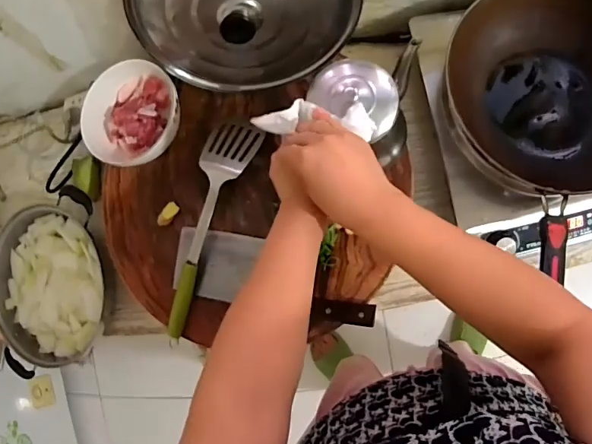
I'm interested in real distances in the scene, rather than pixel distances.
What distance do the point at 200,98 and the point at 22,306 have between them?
1.591 ft

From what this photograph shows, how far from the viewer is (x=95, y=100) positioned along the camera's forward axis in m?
0.644

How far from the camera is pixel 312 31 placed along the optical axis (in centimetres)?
56.3

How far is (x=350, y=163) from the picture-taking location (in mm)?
395

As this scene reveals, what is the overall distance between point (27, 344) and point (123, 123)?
44.5 cm

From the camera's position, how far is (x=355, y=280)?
0.614 metres

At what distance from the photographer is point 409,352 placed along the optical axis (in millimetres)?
1277

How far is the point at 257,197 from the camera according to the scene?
2.177ft

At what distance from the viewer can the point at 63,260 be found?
71.2cm

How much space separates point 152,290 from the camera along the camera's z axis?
2.180ft

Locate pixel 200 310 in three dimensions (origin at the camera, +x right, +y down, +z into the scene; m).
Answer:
(-0.135, 0.126, 0.644)

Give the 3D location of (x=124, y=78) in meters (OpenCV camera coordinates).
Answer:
(-0.267, -0.208, 0.659)

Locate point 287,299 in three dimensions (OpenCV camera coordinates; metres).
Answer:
(-0.007, 0.066, 0.395)

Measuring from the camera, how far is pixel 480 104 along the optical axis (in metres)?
0.622
